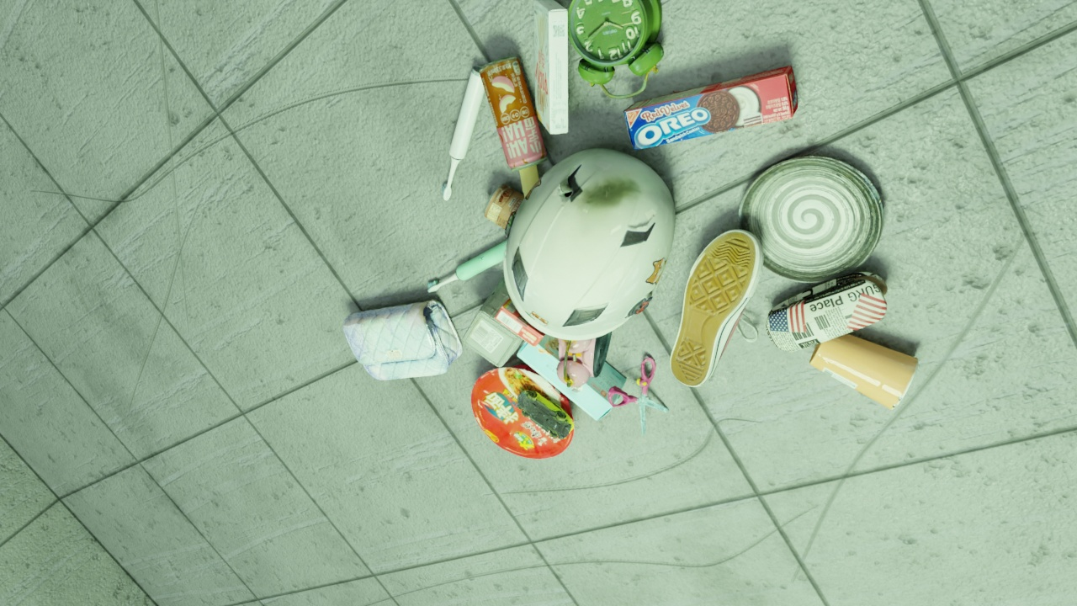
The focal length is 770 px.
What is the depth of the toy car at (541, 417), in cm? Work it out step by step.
Edges: (519, 392), (570, 432)
Physical size ≈ 10.6 cm
Apparent size = √((570 − 519)² + (432 − 392)²) = 65 px
Distance = focal length × physical size ÷ apparent size = 770 × 10.6 ÷ 65 = 125.6 cm
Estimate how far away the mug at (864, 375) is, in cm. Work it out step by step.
Edges: (815, 347), (906, 392)
Physical size ≈ 13.9 cm
Apparent size = √((906 − 815)² + (392 − 347)²) = 102 px
Distance = focal length × physical size ÷ apparent size = 770 × 13.9 ÷ 102 = 104.9 cm
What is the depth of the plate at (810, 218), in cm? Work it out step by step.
Edges: (739, 218), (884, 218)
Physical size ≈ 18.9 cm
Apparent size = 884 − 739 = 145 px
Distance = focal length × physical size ÷ apparent size = 770 × 18.9 ÷ 145 = 100.4 cm
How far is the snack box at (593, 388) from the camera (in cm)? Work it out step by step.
Edges: (524, 342), (609, 412)
Physical size ≈ 17.8 cm
Apparent size = √((609 − 524)² + (412 − 342)²) = 110 px
Distance = focal length × physical size ÷ apparent size = 770 × 17.8 ÷ 110 = 124.6 cm
